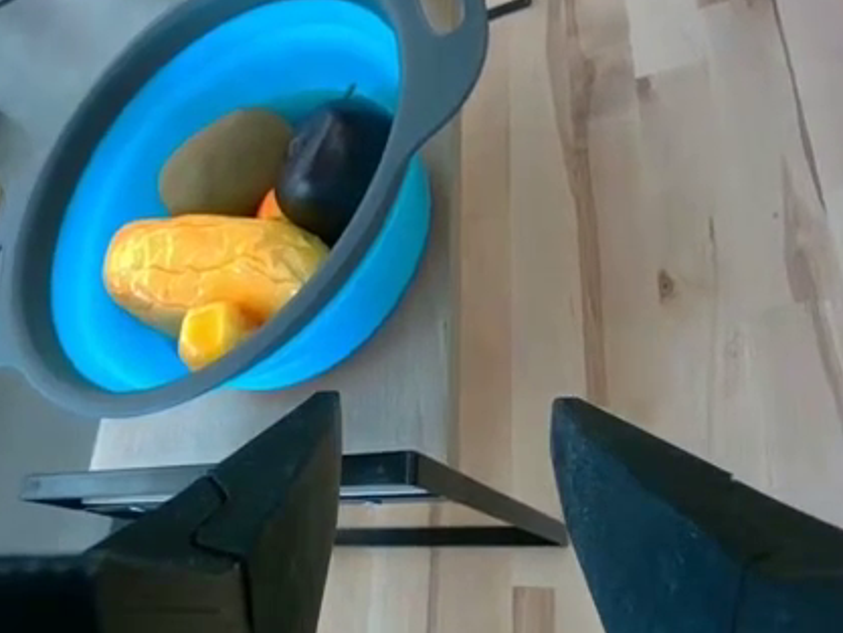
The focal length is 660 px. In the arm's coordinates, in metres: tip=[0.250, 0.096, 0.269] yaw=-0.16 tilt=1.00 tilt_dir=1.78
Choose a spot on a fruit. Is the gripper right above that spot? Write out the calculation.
Fruit: at (338, 142)
Spot straight below the gripper: (692, 607)
Error right in the picture ≈ -0.064 m
Error up in the picture ≈ 0.145 m
Picture right, in the arm's axes = (cos(yaw), sin(yaw)) = (cos(-0.16), sin(-0.16)) = (0.987, -0.159)
Picture up, in the arm's axes = (-sin(yaw), cos(yaw)) = (0.159, 0.987)
Move = error right * picture right + error up * picture up = -0.064 * (0.987, -0.159) + 0.145 * (0.159, 0.987) = (-0.040, 0.153) m
Target = tip + move = (0.250, 0.096) + (-0.040, 0.153) = (0.210, 0.249) m
Distance to move = sqrt((-0.040)^2 + 0.153^2) = 0.158 m
Lined up (within 0.02 m)? 0.158 >= 0.02, so no
